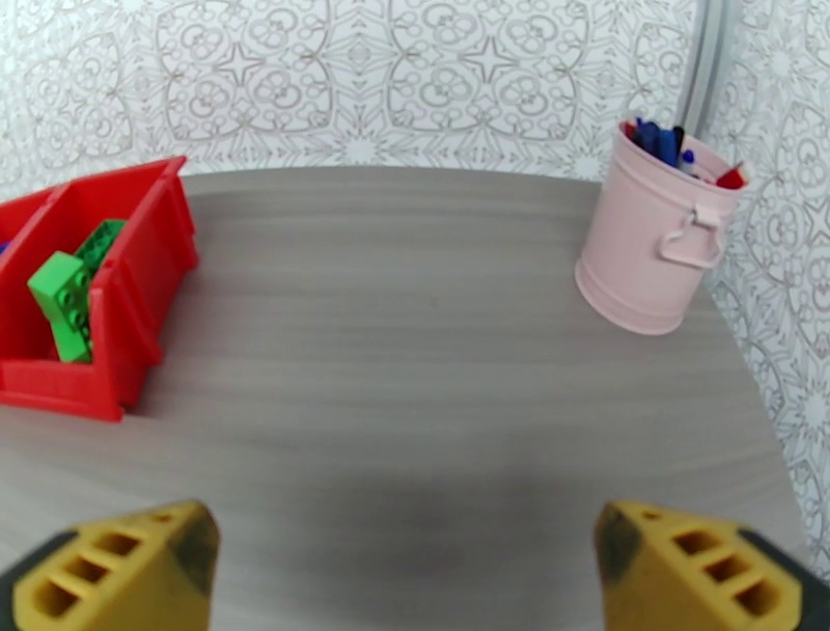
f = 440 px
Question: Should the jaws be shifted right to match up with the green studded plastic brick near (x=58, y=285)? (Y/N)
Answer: N

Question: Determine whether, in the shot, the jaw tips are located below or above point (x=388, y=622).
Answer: above

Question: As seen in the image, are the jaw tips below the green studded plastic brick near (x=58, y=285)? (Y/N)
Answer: Y

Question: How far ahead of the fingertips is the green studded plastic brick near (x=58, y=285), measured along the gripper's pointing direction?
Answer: 4.3 inches

